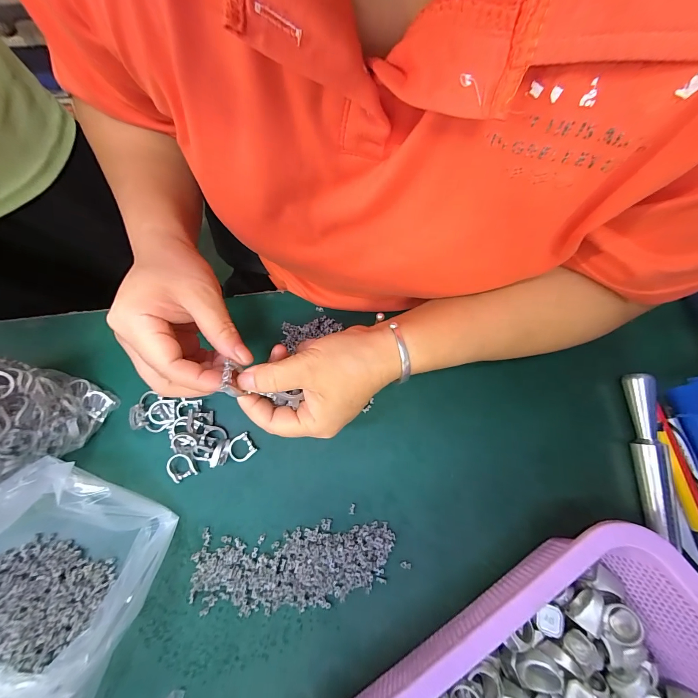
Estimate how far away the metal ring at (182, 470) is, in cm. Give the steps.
Edges: (167, 474), (193, 461)
Real size ≈ 2.6 cm
Size in the image = √((193 − 167)² + (474 − 461)²) = 29 px
Focal length ≈ 300 px
Distance = focal length × real size / size in the image = 300 × 2.6 / 29 = 26.9 cm
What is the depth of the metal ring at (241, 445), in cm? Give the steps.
Edges: (228, 456), (253, 441)
Real size ≈ 2.7 cm
Size in the image = √((253 − 228)² + (456 − 441)²) = 29 px
Distance = focal length × real size / size in the image = 300 × 2.7 / 29 = 27.9 cm
